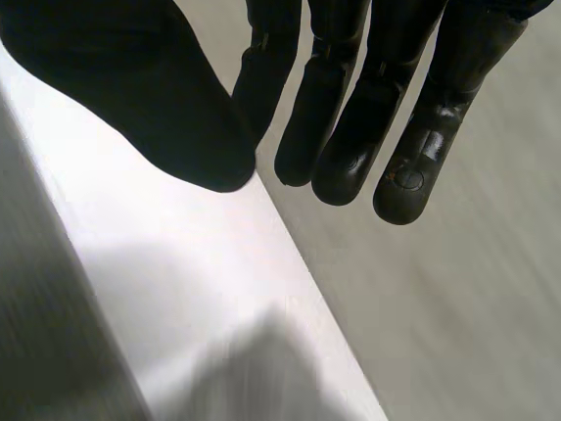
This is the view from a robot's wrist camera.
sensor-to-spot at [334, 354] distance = 22.4 inches
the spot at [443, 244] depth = 23.1 inches
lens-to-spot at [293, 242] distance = 26.2 inches
